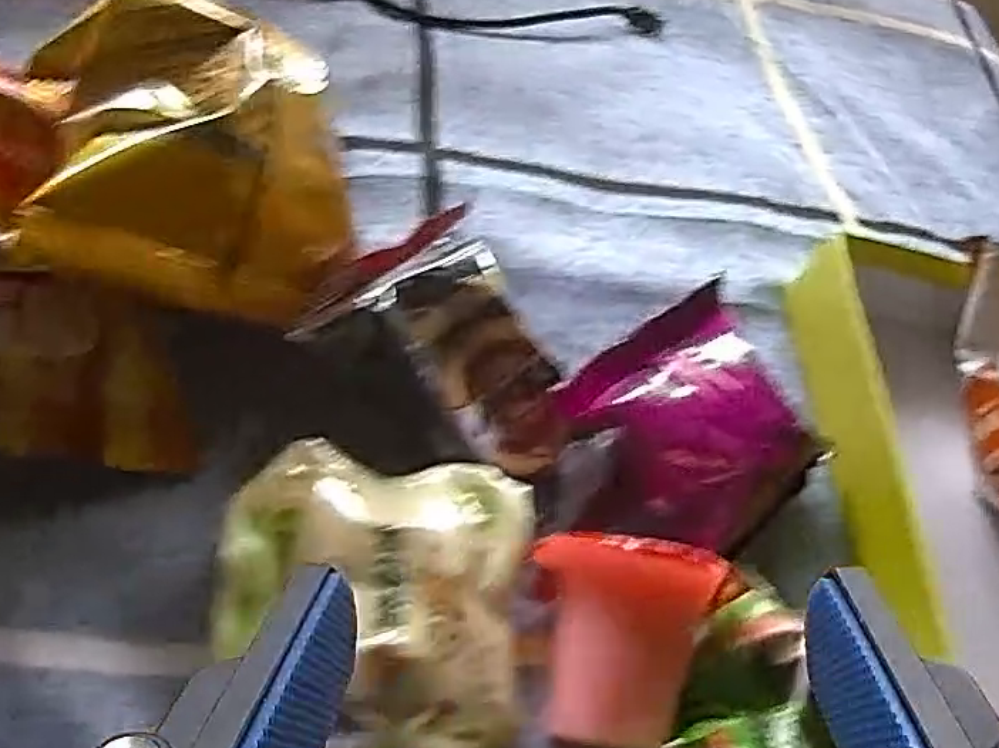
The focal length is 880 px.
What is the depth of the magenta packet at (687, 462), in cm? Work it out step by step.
Real span ≈ 6.0 cm
Edges: (614, 344), (739, 544)
Span in the image = sqrt((739 - 614)^2 + (544 - 344)^2) = 236 px
Distance from the camera = focal length * real span / span in the image = 880 * 6.0 / 236 = 22.4 cm
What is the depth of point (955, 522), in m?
0.26
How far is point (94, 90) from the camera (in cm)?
16.0
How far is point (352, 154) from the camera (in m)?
0.26
